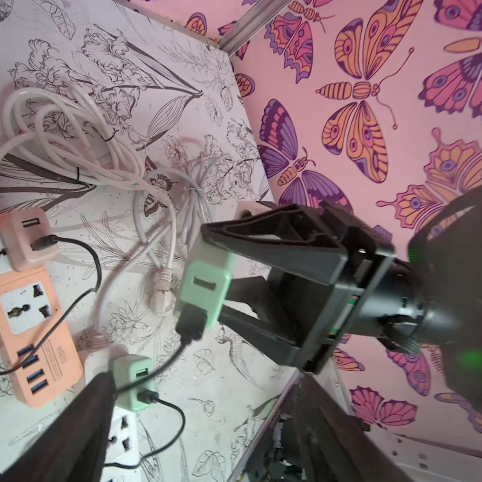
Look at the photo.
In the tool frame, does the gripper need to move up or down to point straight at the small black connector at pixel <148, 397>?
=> down
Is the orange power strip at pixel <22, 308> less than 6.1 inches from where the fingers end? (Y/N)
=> N
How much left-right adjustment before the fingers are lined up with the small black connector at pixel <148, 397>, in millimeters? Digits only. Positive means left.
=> 52
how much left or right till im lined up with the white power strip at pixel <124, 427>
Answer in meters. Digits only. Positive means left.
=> 0.083
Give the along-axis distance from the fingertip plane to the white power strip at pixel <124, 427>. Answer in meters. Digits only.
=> 0.101
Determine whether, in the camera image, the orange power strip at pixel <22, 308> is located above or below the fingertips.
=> above
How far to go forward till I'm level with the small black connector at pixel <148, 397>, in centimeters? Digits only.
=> 9.1
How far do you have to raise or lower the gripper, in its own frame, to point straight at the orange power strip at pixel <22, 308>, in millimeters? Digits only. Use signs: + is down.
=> 71
